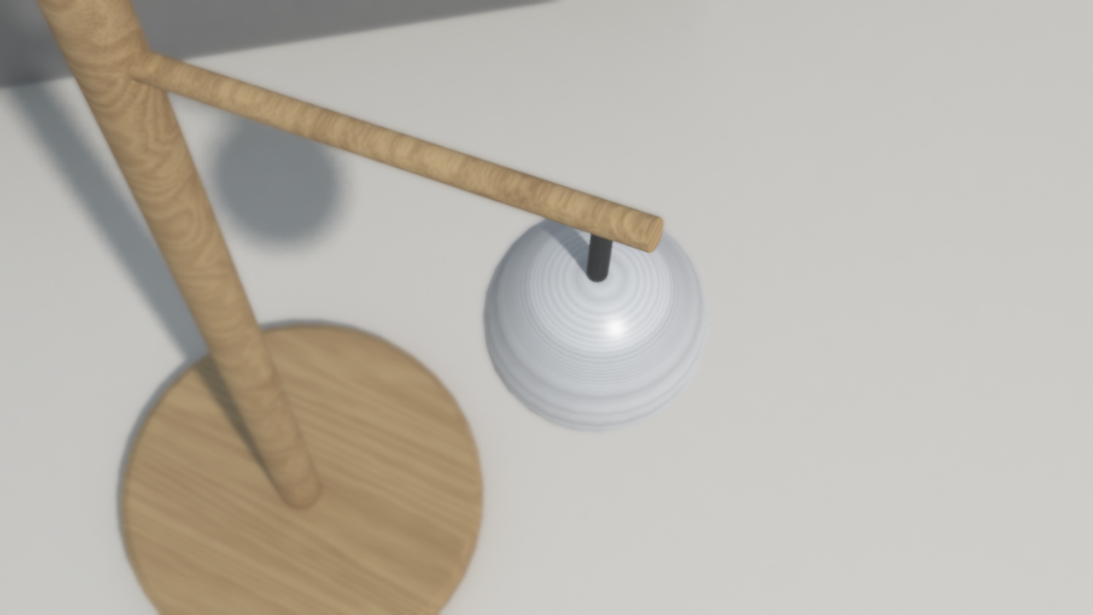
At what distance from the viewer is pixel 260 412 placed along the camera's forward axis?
438 mm

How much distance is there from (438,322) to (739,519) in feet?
0.398

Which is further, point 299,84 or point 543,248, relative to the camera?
point 299,84

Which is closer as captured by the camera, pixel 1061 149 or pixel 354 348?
pixel 354 348

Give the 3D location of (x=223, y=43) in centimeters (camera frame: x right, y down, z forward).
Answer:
(-11.6, -9.4, 60.2)

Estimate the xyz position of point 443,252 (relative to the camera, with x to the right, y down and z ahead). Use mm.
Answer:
(-36, -19, 582)

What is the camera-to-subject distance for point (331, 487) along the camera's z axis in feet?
1.763

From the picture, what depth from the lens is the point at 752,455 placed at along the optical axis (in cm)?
55.9

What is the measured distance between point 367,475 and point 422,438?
2.1cm

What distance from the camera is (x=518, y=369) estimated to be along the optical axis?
26.9 centimetres

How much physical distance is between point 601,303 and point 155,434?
314 mm

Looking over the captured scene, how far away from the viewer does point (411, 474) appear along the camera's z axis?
1.769ft

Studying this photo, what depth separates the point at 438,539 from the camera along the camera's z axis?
1.745 ft

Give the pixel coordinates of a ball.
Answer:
(593, 328)

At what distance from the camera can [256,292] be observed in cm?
57.6

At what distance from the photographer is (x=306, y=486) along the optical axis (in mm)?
513

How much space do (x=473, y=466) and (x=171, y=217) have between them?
0.770ft

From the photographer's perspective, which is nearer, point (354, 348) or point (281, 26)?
point (354, 348)
